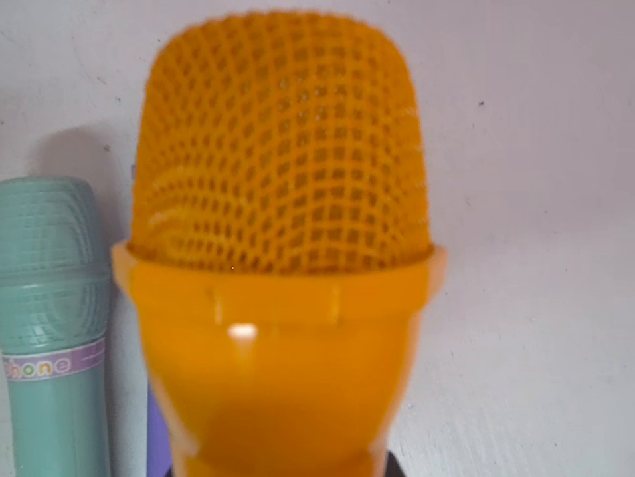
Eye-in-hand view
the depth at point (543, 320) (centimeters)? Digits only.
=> 21.4
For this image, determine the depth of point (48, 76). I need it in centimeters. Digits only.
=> 19.5
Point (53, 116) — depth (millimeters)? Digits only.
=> 195
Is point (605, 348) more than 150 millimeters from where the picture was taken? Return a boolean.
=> true
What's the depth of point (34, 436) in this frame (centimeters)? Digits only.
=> 15.5
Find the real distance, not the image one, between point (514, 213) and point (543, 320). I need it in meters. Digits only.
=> 0.047
